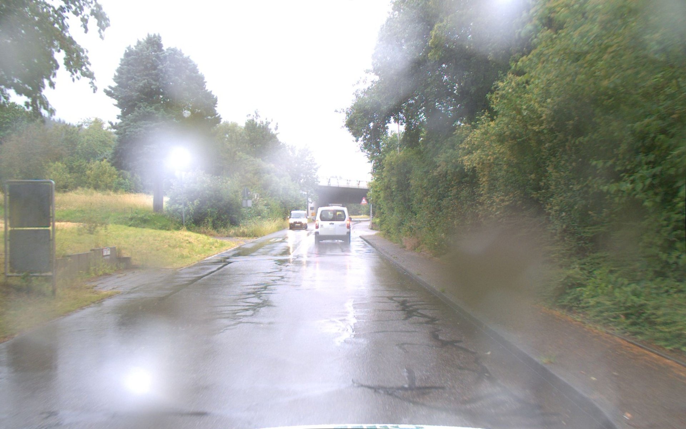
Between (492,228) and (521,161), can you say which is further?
(492,228)

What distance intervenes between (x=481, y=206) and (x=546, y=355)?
9504 mm

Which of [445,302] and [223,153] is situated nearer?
[445,302]

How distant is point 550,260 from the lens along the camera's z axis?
10873 mm

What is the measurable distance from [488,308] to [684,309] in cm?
317

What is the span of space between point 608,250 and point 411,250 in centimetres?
1326

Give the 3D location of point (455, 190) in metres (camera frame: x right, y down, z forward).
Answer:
(3.07, -0.56, 16.62)

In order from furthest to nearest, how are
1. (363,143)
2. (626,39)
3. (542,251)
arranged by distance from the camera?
1. (363,143)
2. (542,251)
3. (626,39)

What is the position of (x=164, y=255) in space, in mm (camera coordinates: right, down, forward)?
(-6088, 1410, 19032)

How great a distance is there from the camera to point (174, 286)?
42.1 ft

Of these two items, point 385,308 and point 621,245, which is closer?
point 621,245

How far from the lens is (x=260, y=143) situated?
79.3m

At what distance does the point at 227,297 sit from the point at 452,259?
23.0 feet

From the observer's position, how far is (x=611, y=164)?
324 inches

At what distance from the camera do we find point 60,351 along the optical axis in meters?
10.5

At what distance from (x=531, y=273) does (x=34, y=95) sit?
928 centimetres

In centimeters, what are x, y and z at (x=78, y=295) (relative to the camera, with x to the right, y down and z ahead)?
(-522, 156, 1113)

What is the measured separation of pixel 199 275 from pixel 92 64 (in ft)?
17.9

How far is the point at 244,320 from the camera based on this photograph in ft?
27.9

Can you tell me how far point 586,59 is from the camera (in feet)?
22.3

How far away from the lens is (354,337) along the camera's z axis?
24.0 ft

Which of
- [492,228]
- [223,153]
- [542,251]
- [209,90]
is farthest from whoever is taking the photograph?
[223,153]

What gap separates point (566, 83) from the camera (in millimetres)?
7383
